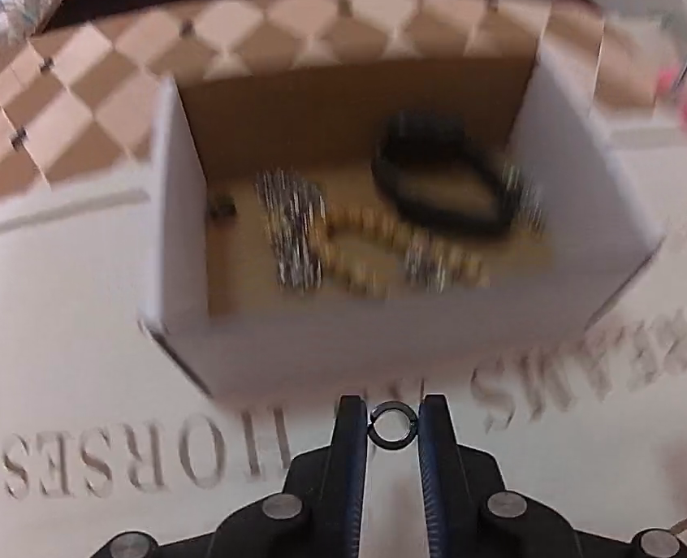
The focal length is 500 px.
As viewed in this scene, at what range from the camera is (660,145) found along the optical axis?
28.1 cm

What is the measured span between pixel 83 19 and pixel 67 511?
1.392 metres

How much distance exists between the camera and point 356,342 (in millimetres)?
173

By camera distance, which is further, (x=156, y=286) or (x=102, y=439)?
(x=102, y=439)

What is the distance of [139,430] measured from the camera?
0.195 m

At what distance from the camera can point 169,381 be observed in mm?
206

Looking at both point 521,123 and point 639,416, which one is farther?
point 521,123

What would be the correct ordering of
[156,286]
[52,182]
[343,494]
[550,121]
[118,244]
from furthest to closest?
[52,182] > [118,244] > [550,121] > [156,286] > [343,494]

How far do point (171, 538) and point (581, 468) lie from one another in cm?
17.4

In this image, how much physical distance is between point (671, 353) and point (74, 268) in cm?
30.9

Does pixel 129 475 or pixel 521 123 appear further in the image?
pixel 521 123

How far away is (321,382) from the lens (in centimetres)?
20.7

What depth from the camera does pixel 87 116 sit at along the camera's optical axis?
28.8cm

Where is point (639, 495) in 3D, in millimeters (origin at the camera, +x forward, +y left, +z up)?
(178, -129, -98)

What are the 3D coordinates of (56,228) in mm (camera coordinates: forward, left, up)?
(245, 161, 28)

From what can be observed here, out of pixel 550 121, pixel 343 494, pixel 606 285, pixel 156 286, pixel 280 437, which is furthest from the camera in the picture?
pixel 550 121

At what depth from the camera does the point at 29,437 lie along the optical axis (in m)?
0.191

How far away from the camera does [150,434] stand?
0.195 m

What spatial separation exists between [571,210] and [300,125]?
0.136m

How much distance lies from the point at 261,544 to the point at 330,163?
8.52 inches

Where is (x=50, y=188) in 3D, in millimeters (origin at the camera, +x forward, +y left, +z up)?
(259, 177, 54)

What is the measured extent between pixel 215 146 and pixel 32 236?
0.121 metres

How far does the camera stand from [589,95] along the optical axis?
302mm
